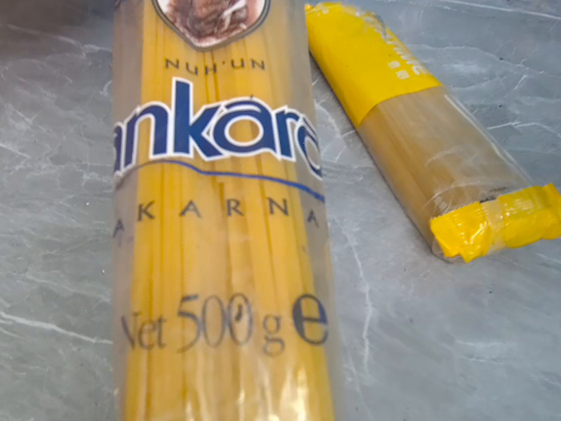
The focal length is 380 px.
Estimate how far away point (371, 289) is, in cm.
23.6
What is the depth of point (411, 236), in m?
0.261
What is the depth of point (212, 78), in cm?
10.8
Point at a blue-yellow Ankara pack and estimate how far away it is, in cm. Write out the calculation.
Pixel: (218, 211)
Edge pixels: (114, 223), (327, 221)
Apparent span = √((327 − 114)² + (223 − 221)²) = 213 px
Physical span ≈ 5.2 cm
Distance from the camera = focal length × physical span / apparent span = 380 × 5.2 / 213 = 9.3 cm
